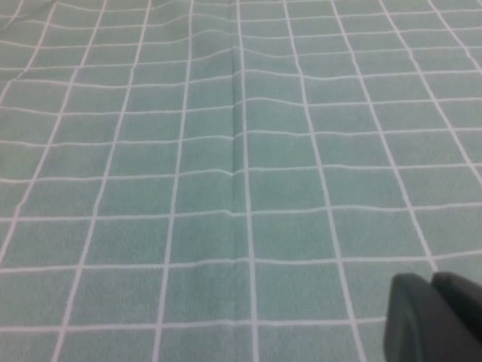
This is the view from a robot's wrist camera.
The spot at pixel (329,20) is 0.000 m above the work surface.
